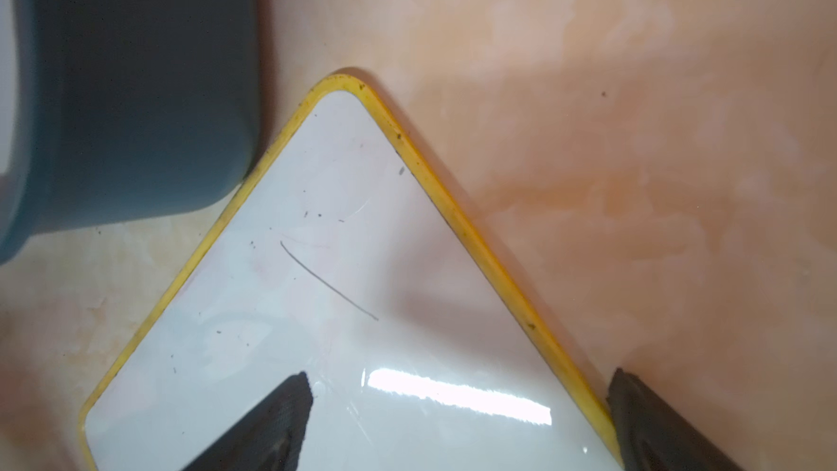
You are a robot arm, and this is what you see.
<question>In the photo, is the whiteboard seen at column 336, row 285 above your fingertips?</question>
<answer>Yes.</answer>
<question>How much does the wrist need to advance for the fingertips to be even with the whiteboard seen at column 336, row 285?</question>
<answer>Roughly 4.5 cm.</answer>
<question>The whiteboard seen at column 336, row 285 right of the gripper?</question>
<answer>No.</answer>
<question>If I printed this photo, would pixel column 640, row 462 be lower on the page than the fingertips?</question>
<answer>Yes.</answer>
